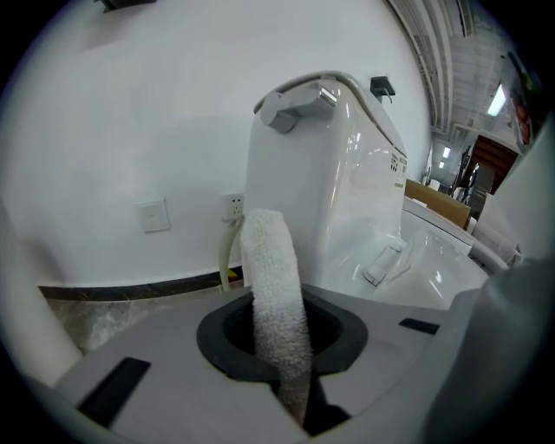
<question>60 cm: is the spot at pixel (229, 166) farther than that from the camera? Return a boolean.</question>
<answer>False</answer>
<question>For the log: distance between the spot at pixel (186, 291) and the spot at pixel (159, 224) in centimeters?</question>
<answer>~27.7 cm</answer>
<question>The spot at pixel (159, 224) — depth in centimeters?</question>
<answer>~30.6 cm</answer>
<question>Looking at this photo, what's the depth of the spot at pixel (186, 291) in centimeters?</question>
<answer>~40.3 cm</answer>
<question>Can you tell how far the spot at pixel (173, 239) is from the camera in centimeters?</question>
<answer>~33.7 cm</answer>
<question>What is the direct line distance between the spot at pixel (173, 239) and the spot at pixel (171, 278) in centimeters?</question>
<answer>~15.8 cm</answer>
<question>Find the distance between the spot at pixel (171, 278) and the camera. [centimeters]</question>
<answer>~36.3 cm</answer>
